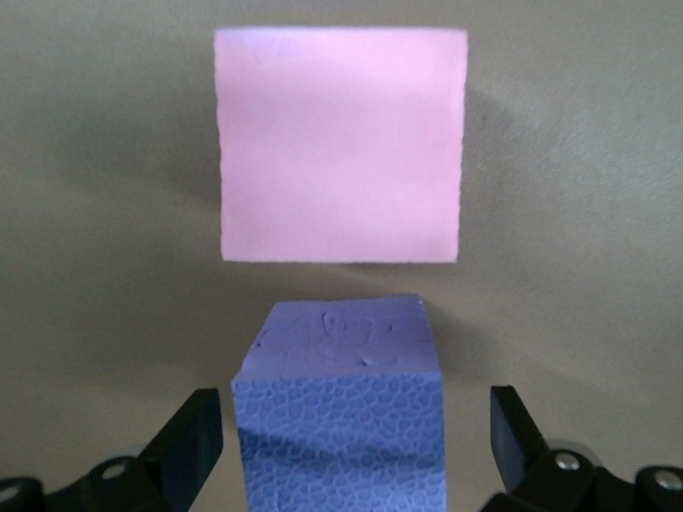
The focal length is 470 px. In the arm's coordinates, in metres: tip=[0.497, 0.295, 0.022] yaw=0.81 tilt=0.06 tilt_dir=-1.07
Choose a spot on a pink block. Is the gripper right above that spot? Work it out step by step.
Pink block: at (340, 120)
Where the gripper would land: (357, 394)
Offset right in the picture ≈ 0.000 m
Offset up in the picture ≈ 0.093 m
Picture right, in the arm's axes = (cos(yaw), sin(yaw)) = (cos(0.81), sin(0.81)) = (0.689, 0.724)
Picture up, in the arm's axes = (-sin(yaw), cos(yaw)) = (-0.724, 0.689)
Move = offset right × picture right + offset up × picture up = 0.000 × (0.689, 0.724) + 0.093 × (-0.724, 0.689) = (-0.067, 0.064) m
New position = tip + move = (0.497, 0.295) + (-0.067, 0.064) = (0.430, 0.359) m
Length of the move = √((-0.067)² + 0.064²) = 0.093 m
Lined up (within 0.02 m)? 0.093 ≥ 0.02, so no
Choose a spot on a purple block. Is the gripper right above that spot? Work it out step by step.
Purple block: at (338, 382)
Where the gripper would land: (357, 394)
Offset right in the picture ≈ -0.002 m
Offset up in the picture ≈ 0.024 m
Picture right, in the arm's axes = (cos(yaw), sin(yaw)) = (cos(0.81), sin(0.81)) = (0.689, 0.724)
Picture up, in the arm's axes = (-sin(yaw), cos(yaw)) = (-0.724, 0.689)
Move = offset right × picture right + offset up × picture up = -0.002 × (0.689, 0.724) + 0.024 × (-0.724, 0.689) = (-0.019, 0.015) m
New position = tip + move = (0.497, 0.295) + (-0.019, 0.015) = (0.478, 0.310) m
Length of the move = √((-0.019)² + 0.015²) = 0.024 m
Lined up (within 0.02 m)? 0.024 ≥ 0.02, so no
